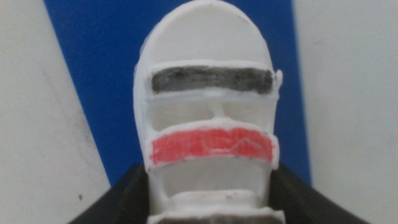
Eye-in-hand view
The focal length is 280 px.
Q: What distance separates the mat at column 93, row 62 from the camera?
A: about 12.5 centimeters
Q: What distance separates the shoe at column 208, row 106 from the camera?
A: about 8.9 centimeters
Q: What distance separates the surface at column 84, row 168 from the camera?
A: about 13.9 centimeters
